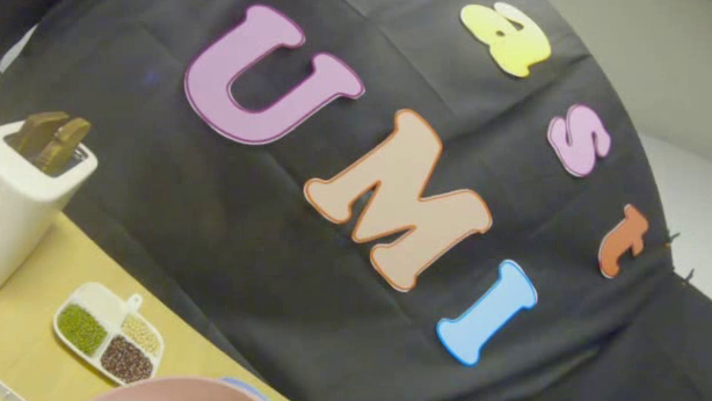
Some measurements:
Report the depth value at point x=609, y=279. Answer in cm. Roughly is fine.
101 cm.
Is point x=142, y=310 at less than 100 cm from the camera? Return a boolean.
True
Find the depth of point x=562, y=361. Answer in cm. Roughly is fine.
It's 97 cm away.
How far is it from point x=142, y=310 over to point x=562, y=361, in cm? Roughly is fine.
My estimate is 117 cm.
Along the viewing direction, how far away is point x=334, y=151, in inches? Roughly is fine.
Around 30 in.
